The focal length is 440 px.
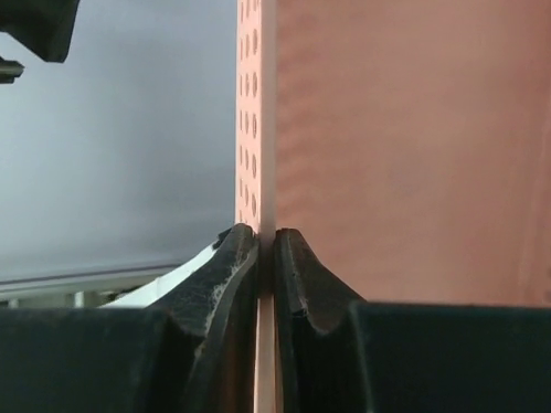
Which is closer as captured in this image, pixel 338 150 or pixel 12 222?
pixel 338 150

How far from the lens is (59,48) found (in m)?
0.314

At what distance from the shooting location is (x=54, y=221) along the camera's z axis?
27.71 inches

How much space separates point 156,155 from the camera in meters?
0.697

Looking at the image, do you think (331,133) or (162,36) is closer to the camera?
(331,133)

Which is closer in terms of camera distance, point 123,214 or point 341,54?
point 341,54

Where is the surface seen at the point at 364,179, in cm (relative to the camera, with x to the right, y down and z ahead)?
(4.7, -1.4, 22.5)

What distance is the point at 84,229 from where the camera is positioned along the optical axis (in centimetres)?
73.1

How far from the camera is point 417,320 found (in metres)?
0.034

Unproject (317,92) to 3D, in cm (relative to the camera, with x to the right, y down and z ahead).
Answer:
(2.1, -5.6, 20.9)

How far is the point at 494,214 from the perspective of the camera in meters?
0.245

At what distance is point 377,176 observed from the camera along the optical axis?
0.225m

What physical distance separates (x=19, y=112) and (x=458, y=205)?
58.5cm

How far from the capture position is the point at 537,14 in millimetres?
220

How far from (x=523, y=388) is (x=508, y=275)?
26.0 centimetres

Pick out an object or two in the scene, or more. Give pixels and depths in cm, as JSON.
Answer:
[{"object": "thin pink wall", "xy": [265, 84], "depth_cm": 12.6}]

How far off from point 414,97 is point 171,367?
21.3cm
